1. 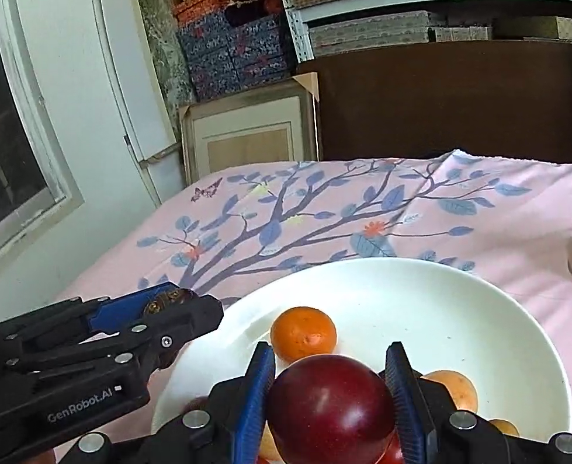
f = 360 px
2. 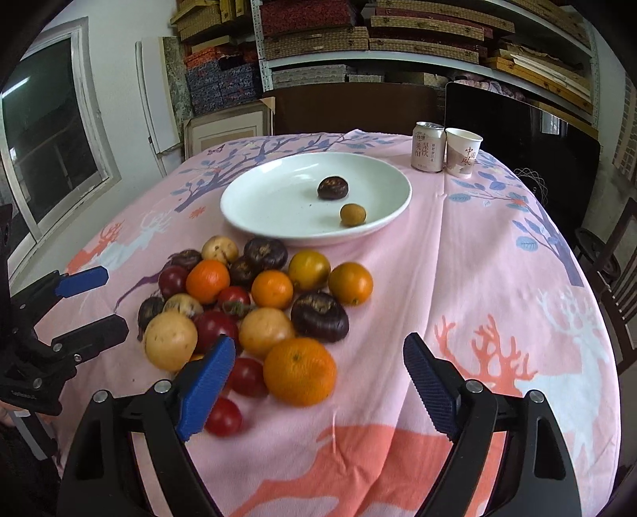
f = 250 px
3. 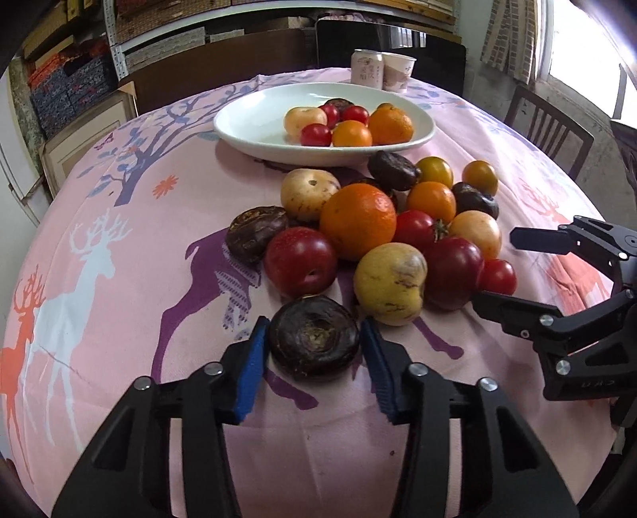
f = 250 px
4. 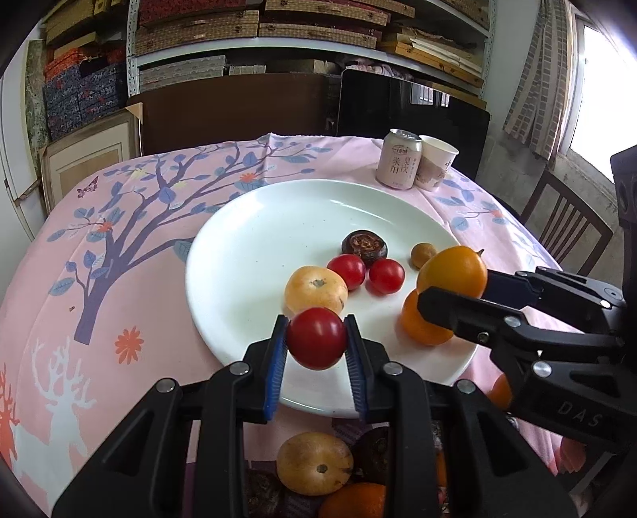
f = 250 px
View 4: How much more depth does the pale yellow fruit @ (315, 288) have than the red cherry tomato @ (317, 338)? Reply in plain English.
The pale yellow fruit @ (315, 288) sits deeper in the scene than the red cherry tomato @ (317, 338), by 0.058 meters.
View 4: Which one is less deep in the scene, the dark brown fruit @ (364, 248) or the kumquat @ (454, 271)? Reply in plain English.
Between the dark brown fruit @ (364, 248) and the kumquat @ (454, 271), the one more in the foreground is the kumquat.
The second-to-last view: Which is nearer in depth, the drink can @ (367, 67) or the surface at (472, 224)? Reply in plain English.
Between the surface at (472, 224) and the drink can @ (367, 67), the nearer to the camera turns out to be the surface at (472, 224).
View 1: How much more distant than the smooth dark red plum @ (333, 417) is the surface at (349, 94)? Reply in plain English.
Measured from the camera, the surface at (349, 94) sits behind the smooth dark red plum @ (333, 417) by 0.984 meters.
